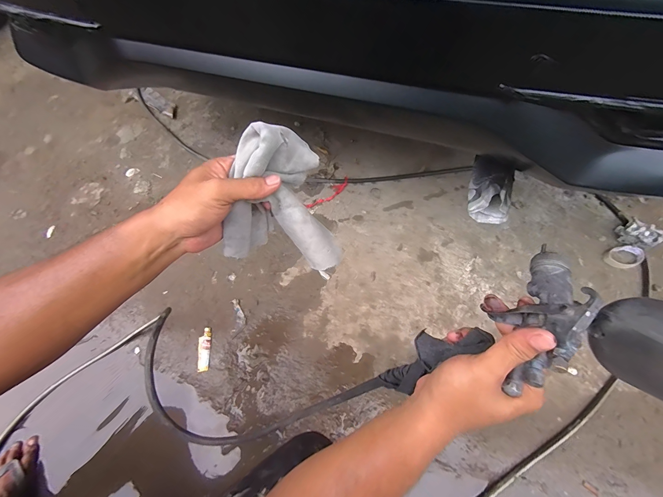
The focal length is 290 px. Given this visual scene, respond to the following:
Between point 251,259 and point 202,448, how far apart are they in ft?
1.62

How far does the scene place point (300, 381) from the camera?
2.375ft

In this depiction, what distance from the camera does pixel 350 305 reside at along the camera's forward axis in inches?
32.29

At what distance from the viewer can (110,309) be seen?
1.024ft

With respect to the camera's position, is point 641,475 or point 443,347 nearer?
point 443,347

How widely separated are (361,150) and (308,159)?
809 mm

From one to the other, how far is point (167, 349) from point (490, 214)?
858mm

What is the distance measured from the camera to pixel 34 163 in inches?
46.52

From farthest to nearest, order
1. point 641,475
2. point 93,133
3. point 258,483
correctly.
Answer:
point 93,133, point 641,475, point 258,483

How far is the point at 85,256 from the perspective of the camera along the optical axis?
0.28 meters

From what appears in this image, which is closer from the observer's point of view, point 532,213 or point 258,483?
point 258,483

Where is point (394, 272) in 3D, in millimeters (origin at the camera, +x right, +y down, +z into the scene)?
(187, 70, 868)

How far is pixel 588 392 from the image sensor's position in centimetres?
69.8

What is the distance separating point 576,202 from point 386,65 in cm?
76.1

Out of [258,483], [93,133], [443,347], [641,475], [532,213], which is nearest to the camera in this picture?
[443,347]

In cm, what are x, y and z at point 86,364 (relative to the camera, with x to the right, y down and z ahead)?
(-66.6, 31.6, 79.7)

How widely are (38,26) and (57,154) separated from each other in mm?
691

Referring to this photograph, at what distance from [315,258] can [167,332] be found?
2.191 ft

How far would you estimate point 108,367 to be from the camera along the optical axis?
2.579ft

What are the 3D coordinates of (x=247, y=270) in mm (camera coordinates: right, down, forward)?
(-256, 68, 893)

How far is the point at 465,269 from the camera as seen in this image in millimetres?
854

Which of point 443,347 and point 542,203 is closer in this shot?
point 443,347

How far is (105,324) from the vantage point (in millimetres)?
837
